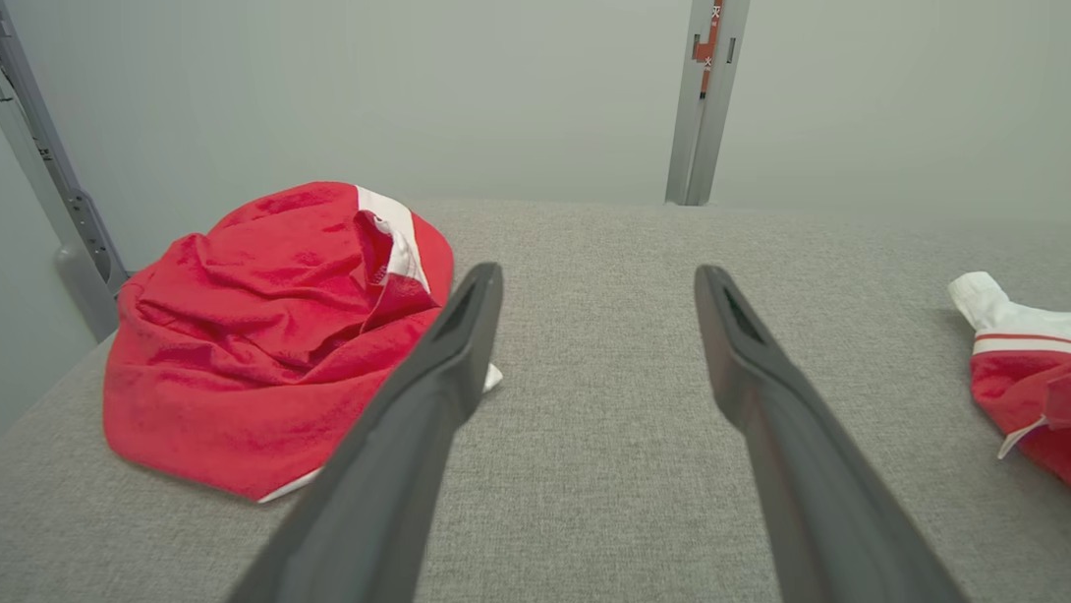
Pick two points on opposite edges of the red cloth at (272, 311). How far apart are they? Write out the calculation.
Physical size ≈ 21.5 cm
Endpoints: (152, 467), (365, 191)
Size in the image = √((365 - 152)² + (467 - 191)²) = 349 px
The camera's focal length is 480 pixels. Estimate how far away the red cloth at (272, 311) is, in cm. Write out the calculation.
Depth = focal length · physical size / size in the image = 480 · 21.5 / 349 = 29.6 cm
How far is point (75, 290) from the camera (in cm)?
59.1
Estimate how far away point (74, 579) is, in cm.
17.1
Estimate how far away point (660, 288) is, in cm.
33.9
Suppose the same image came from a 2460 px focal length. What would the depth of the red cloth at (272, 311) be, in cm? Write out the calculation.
Depth = focal length · physical size / size in the image = 2460 · 21.5 / 349 = 151.5 cm
